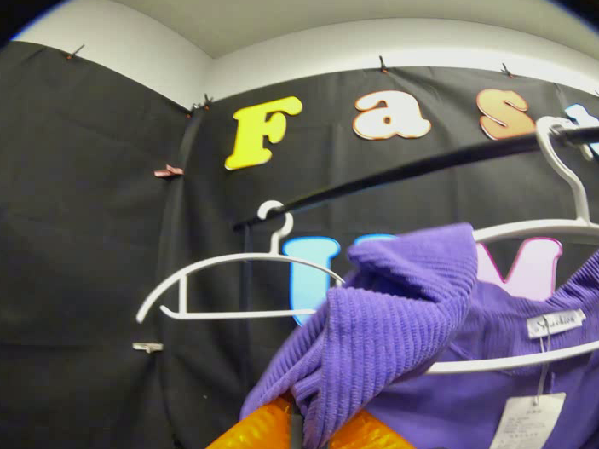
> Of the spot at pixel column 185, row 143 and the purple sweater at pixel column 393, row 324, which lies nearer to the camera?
purple sweater at pixel column 393, row 324
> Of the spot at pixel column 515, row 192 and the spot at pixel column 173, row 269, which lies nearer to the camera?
spot at pixel column 515, row 192
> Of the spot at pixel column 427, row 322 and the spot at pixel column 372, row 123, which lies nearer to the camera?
spot at pixel column 427, row 322
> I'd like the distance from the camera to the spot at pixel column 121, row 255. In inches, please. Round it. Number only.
30
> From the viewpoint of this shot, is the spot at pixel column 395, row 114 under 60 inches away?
yep
